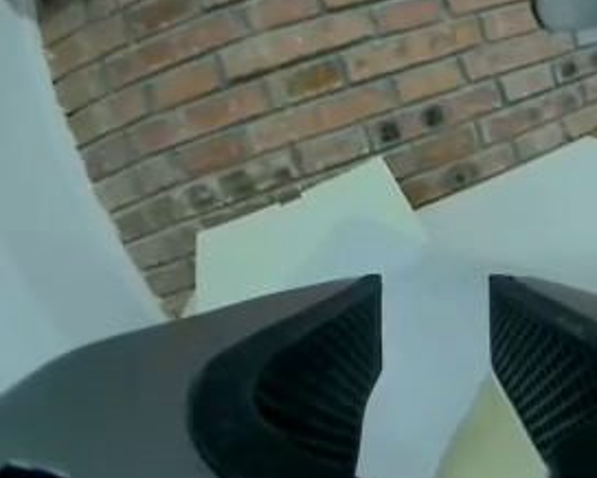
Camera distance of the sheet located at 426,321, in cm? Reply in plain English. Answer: 34.9 centimetres.
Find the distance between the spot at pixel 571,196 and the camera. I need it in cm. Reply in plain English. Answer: The depth is 36.9 centimetres.
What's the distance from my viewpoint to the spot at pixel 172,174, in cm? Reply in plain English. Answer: Around 56.0 centimetres.
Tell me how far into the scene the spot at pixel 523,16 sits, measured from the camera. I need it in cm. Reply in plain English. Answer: I'd estimate 37.0 centimetres.
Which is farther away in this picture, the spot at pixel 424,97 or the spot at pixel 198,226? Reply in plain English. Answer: That's the spot at pixel 198,226.
